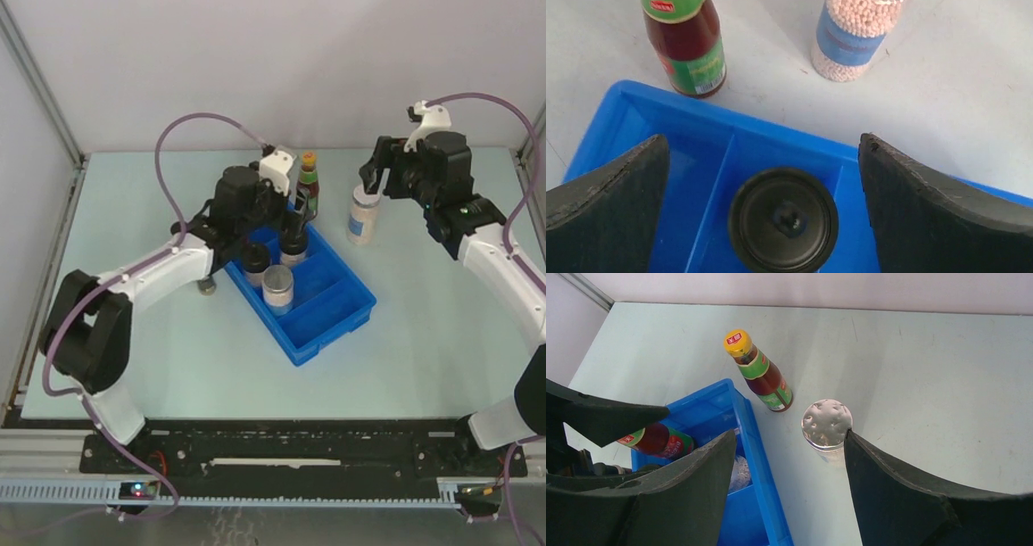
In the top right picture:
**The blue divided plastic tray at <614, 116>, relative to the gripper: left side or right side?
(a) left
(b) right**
(a) left

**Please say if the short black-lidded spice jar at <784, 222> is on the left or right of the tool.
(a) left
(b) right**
(b) right

